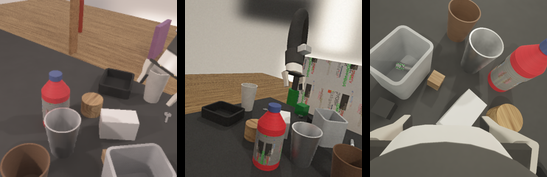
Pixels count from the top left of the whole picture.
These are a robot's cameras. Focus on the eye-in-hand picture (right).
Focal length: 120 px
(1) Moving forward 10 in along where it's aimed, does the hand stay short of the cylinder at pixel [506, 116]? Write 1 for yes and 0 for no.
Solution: 0
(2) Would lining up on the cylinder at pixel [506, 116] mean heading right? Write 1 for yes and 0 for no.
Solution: 1
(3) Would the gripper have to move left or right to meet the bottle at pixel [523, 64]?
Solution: right
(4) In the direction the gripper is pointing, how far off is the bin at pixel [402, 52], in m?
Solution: 0.170 m
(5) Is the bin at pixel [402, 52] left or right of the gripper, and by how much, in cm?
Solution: left 10.4 cm
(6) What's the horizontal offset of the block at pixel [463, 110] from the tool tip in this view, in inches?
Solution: right 1.3 in
